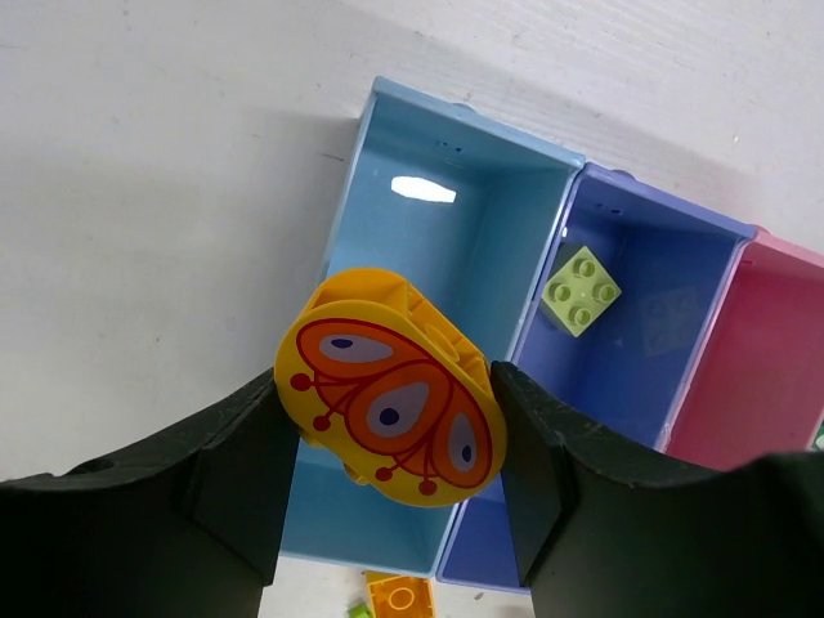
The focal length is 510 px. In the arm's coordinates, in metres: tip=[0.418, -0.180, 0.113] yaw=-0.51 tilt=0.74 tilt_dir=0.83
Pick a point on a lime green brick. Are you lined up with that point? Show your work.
Lime green brick: at (580, 292)
Spot straight below the gripper: (395, 371)
Error right in the image ≈ 0.098 m
Error up in the image ≈ 0.010 m
Image right, in the arm's axes = (cos(yaw), sin(yaw)) = (cos(-0.51), sin(-0.51)) = (0.873, -0.488)
Image up, in the arm's axes = (-sin(yaw), cos(yaw)) = (0.488, 0.873)
Move = error right · image right + error up · image up = 0.098 · (0.873, -0.488) + 0.010 · (0.488, 0.873) = (0.090, -0.039) m
Goal = tip + move = (0.418, -0.180) + (0.090, -0.039) = (0.508, -0.219) m
Length of the move = √(0.090² + (-0.039)²) = 0.098 m
Lined up (within 0.02 m)? 0.098 ≥ 0.02, so no
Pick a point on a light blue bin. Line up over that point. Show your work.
Light blue bin: at (473, 250)
Spot straight below the gripper: (395, 371)
Error right in the image ≈ 0.051 m
Error up in the image ≈ 0.031 m
Image right, in the arm's axes = (cos(yaw), sin(yaw)) = (cos(-0.51), sin(-0.51)) = (0.873, -0.488)
Image up, in the arm's axes = (-sin(yaw), cos(yaw)) = (0.488, 0.873)
Move = error right · image right + error up · image up = 0.051 · (0.873, -0.488) + 0.031 · (0.488, 0.873) = (0.060, 0.002) m
Goal = tip + move = (0.418, -0.180) + (0.060, 0.002) = (0.478, -0.178) m
Length of the move = √(0.060² + 0.002²) = 0.060 m
Already lined up (within 0.02 m)? 0.060 ≥ 0.02, so no
